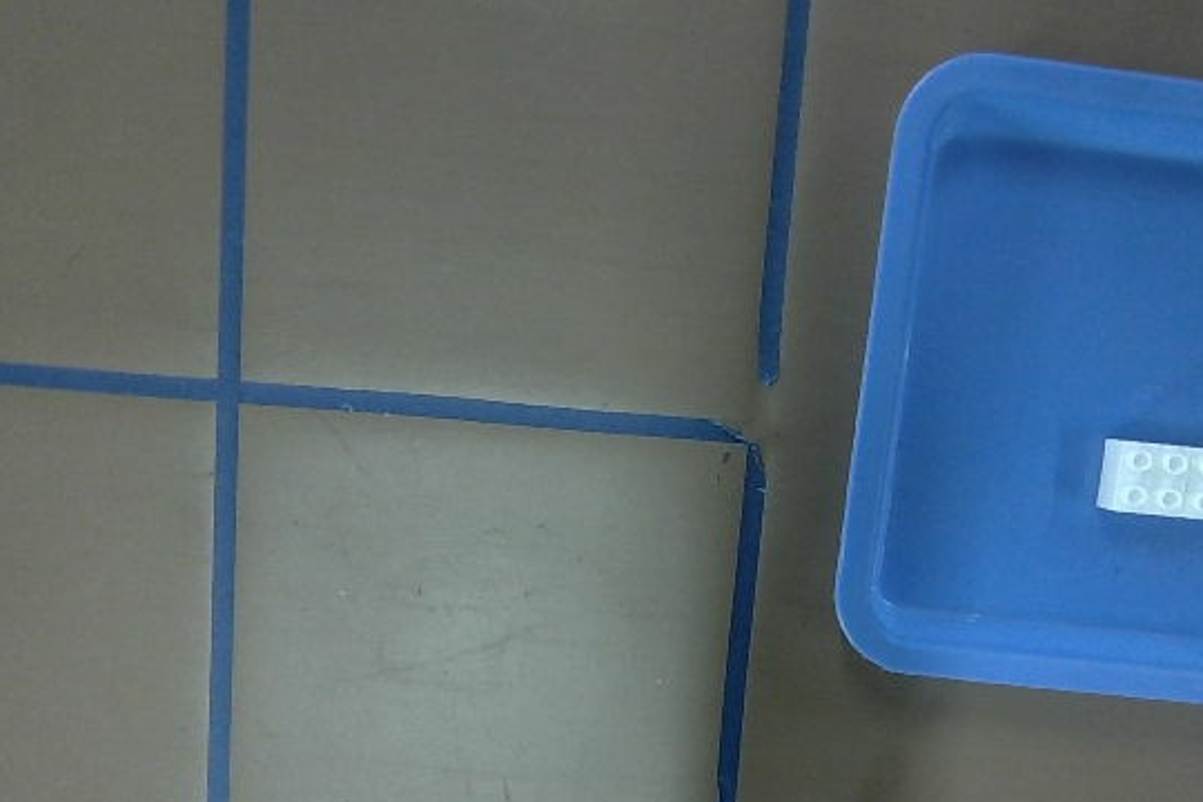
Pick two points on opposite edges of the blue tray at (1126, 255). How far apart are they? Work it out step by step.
Real size: about 26.5 cm
Edges: (1124, 694), (1185, 83)
Apparent size = sqrt((1185 - 1124)^2 + (694 - 83)^2) = 614 px
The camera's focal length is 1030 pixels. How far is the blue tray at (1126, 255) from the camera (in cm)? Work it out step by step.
Depth = focal length * real size / apparent size = 1030 * 26.5 / 614 = 44.5 cm
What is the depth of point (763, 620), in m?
0.492
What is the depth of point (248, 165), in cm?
45.6
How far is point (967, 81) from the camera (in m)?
0.429
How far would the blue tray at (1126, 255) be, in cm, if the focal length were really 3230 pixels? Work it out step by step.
Depth = focal length * real size / apparent size = 3230 * 26.5 / 614 = 139.4 cm
